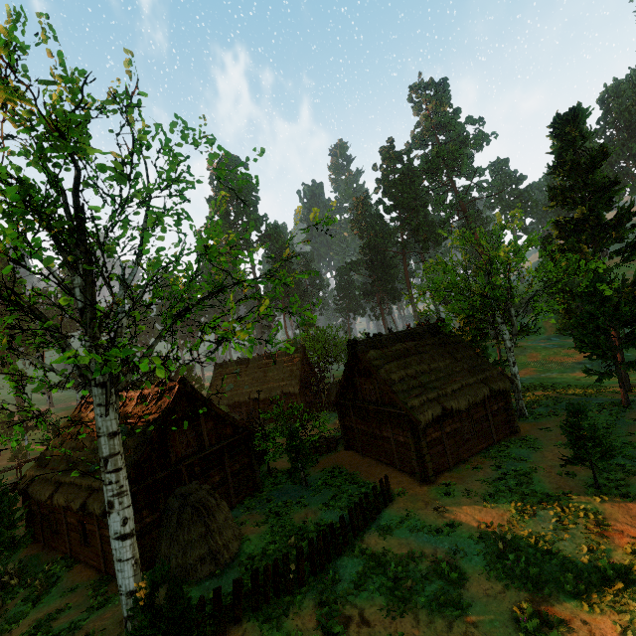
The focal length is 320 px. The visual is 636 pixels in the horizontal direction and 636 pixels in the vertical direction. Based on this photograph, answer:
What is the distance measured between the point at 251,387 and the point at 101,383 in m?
29.7

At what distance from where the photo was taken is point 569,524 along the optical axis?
11.8 m

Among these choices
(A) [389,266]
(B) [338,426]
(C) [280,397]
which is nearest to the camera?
(B) [338,426]

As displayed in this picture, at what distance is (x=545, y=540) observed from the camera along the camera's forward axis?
11.2 metres

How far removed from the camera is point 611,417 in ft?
64.5

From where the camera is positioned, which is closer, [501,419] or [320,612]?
[320,612]

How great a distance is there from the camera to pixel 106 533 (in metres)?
14.4

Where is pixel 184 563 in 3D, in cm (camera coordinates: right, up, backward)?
(-508, -935, -1209)

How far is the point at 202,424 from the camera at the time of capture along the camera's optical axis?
714 inches

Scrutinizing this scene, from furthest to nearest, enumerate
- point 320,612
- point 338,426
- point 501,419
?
point 338,426 → point 501,419 → point 320,612

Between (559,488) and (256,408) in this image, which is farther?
(256,408)

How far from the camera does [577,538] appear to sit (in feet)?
36.2

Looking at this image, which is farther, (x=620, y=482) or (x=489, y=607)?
(x=620, y=482)

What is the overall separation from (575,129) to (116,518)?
40115mm

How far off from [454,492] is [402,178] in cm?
6241

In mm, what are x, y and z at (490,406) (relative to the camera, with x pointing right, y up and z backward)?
(10751, -5546, -19828)

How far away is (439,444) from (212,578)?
12452 millimetres

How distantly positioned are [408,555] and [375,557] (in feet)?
4.20

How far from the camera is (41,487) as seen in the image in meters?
17.9

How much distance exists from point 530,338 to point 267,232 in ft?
178

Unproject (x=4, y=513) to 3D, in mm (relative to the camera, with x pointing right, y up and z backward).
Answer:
(-16299, -10151, -16531)

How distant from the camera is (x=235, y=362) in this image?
137 ft

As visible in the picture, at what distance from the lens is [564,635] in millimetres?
8070
